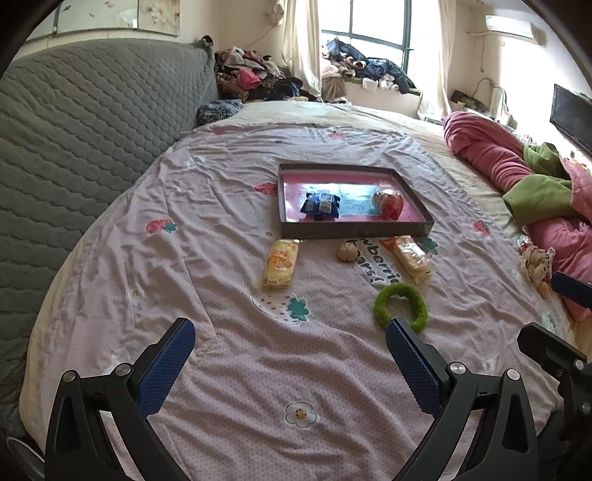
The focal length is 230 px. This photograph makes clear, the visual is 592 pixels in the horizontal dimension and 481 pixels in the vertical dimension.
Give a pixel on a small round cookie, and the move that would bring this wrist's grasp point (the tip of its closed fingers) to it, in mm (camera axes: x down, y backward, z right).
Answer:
(348, 251), offset (-39, -222, 87)

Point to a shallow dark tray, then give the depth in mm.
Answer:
[355, 234], 396 mm

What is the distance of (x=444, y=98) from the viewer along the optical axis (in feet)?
6.057

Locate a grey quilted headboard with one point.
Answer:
[74, 130]

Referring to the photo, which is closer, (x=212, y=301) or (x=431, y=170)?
(x=212, y=301)

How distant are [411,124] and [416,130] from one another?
0.197 meters

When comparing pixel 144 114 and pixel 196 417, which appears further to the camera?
pixel 144 114

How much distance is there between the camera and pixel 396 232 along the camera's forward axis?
1.305ft

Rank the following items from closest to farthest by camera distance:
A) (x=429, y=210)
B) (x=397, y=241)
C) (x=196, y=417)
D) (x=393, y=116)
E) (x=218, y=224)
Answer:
(x=196, y=417) → (x=397, y=241) → (x=218, y=224) → (x=429, y=210) → (x=393, y=116)

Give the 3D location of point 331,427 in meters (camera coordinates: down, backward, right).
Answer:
(0.175, -0.179, 0.039)

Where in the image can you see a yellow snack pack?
[280,263]

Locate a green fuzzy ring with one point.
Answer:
(402, 306)

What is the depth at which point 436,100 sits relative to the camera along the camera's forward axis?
1.951 meters

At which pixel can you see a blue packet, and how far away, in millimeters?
(320, 204), 412 millimeters

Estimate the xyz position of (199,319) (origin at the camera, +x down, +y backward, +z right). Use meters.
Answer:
(0.084, -0.265, -0.118)

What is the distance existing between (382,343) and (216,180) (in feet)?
1.635

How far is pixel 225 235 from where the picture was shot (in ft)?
1.264

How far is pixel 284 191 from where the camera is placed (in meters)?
0.486

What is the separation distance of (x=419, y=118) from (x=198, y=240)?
3.186m

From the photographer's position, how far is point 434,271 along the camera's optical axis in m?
0.330

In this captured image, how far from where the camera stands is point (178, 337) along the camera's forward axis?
0.091 m

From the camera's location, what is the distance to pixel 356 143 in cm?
71.6

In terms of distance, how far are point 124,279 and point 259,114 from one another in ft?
3.744
